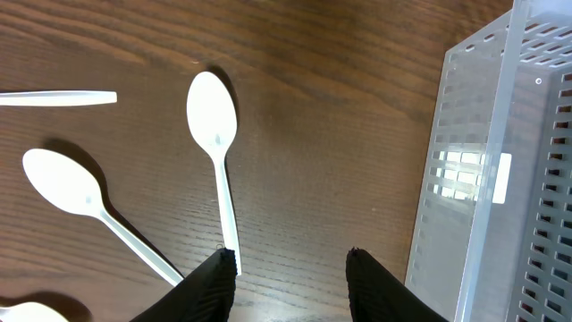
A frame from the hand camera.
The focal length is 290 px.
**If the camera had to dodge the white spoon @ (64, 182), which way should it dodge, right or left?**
Right

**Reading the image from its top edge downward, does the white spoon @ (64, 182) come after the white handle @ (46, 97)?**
Yes

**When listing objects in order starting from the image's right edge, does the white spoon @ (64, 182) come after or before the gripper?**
After

